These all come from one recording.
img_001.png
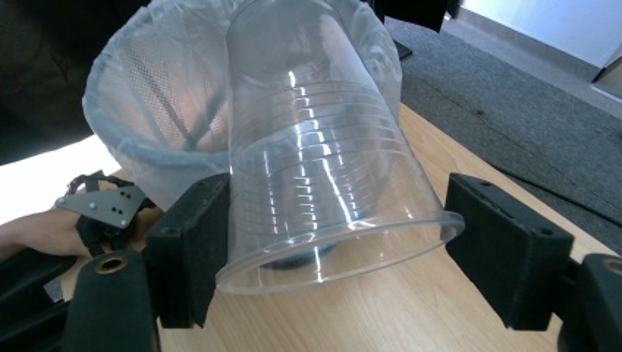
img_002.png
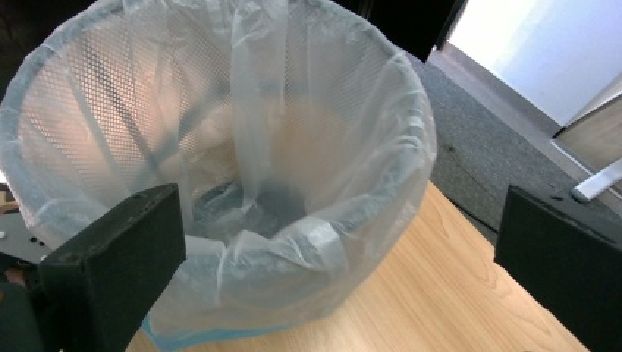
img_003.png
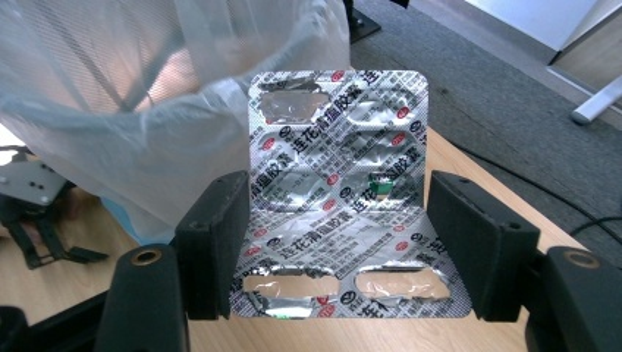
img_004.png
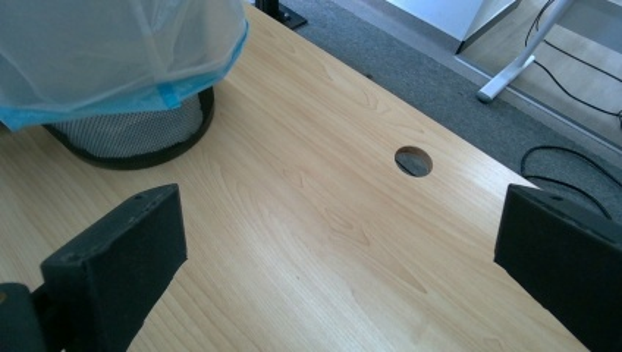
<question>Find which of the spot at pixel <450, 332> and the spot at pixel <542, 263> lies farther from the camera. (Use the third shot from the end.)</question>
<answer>The spot at pixel <450, 332>.</answer>
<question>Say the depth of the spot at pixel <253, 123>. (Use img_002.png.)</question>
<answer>34.4 cm.</answer>
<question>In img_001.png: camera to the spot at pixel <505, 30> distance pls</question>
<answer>159.3 cm.</answer>
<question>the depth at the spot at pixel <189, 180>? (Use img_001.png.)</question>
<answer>19.6 cm.</answer>
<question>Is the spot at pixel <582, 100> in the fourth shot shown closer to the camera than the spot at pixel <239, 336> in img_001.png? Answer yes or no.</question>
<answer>No.</answer>
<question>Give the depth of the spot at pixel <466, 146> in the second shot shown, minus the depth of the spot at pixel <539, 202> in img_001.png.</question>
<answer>97.5 cm.</answer>
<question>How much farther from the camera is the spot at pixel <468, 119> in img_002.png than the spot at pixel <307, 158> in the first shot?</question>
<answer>143.5 cm.</answer>
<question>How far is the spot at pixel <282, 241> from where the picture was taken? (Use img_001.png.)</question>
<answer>7.3 cm.</answer>
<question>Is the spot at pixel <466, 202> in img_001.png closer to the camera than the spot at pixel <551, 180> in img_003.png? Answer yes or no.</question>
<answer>Yes.</answer>
